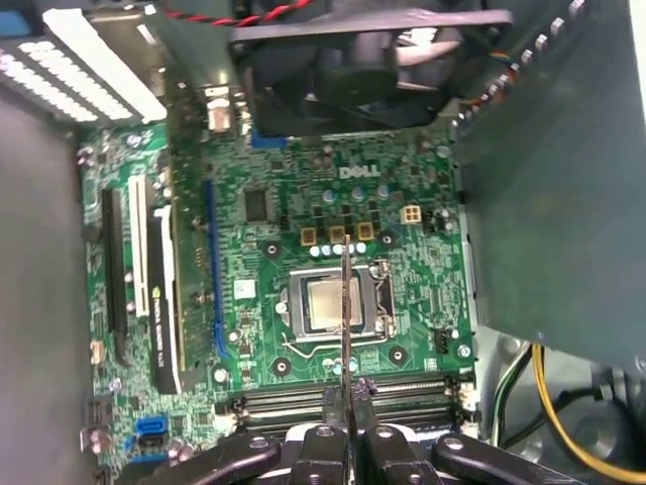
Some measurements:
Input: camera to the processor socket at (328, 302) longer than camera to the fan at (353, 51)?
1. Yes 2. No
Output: 1
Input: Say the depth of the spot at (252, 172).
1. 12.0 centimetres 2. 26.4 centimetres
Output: 2
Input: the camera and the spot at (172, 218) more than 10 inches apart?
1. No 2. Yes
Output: 1
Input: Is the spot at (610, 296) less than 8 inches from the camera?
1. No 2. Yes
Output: 2
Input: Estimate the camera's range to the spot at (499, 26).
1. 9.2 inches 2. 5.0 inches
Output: 2
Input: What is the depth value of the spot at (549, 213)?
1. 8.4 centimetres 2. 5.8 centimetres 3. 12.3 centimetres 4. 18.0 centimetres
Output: 4
